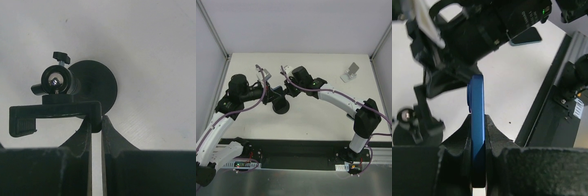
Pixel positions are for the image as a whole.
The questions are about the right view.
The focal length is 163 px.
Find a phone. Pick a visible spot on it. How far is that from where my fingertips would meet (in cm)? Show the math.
Where the fingertips would meet: pixel (479, 118), depth ≈ 14.9 cm
Phone: pixel (477, 93), depth ≈ 10.4 cm
Forward = object depth − fingertip depth = 10.4 − 14.9 = -4.5 cm
Right of the fingertips ≈ -0.1 cm
Down from the fingertips ≈ -2.1 cm
Total distance = √(forward² + right² + down²) = √((-4.5)² + (-0.1)² + (-2.1)²) = 5.0 cm
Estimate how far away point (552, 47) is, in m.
0.631
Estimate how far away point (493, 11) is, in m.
0.163
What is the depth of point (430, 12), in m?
0.164
